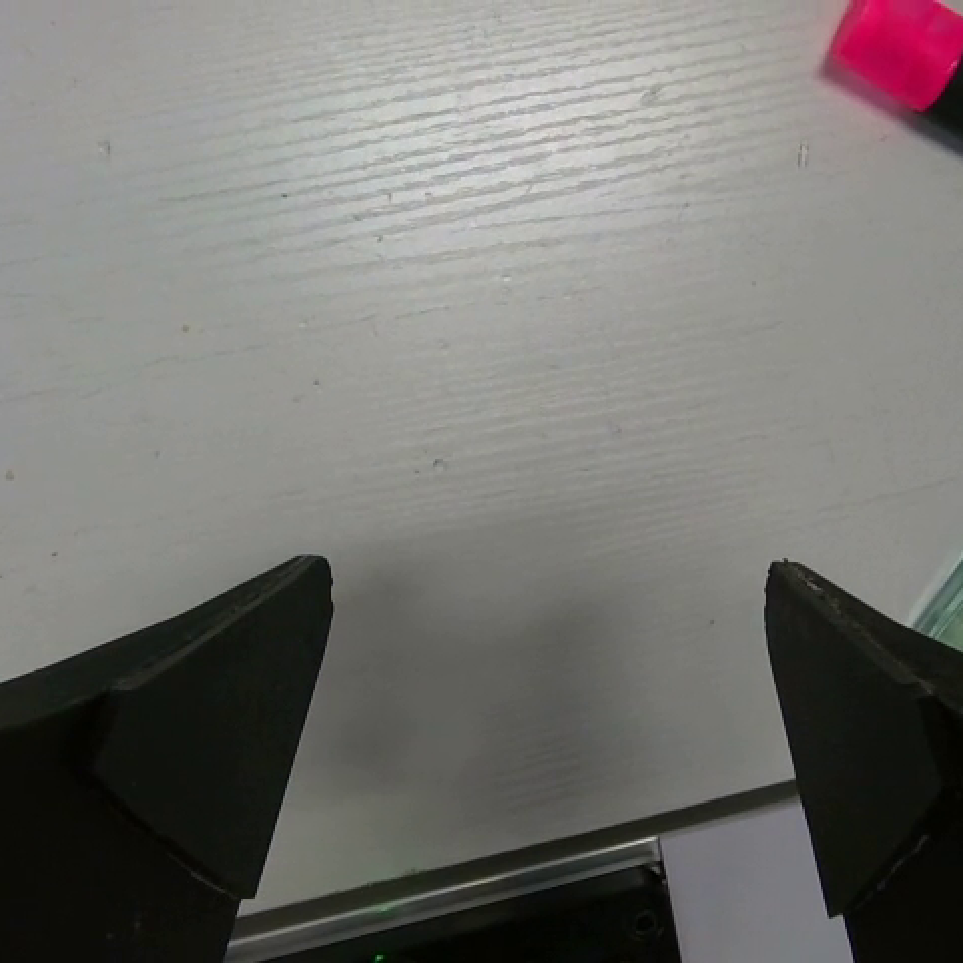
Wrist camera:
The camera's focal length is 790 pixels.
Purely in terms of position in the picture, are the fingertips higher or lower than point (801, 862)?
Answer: higher
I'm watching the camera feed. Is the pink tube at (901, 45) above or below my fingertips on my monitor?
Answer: above
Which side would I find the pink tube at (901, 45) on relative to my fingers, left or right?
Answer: right
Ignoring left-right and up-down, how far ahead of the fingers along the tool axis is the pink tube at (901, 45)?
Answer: 15.2 centimetres
